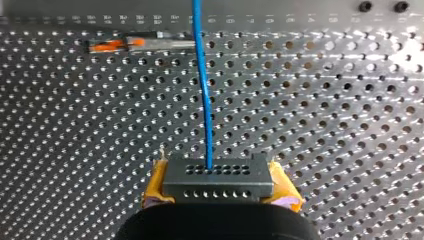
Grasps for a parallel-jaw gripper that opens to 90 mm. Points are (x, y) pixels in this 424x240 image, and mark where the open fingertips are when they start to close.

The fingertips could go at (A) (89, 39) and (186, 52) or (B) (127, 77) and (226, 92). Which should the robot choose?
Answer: A

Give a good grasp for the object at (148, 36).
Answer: [[130, 18], [135, 67]]

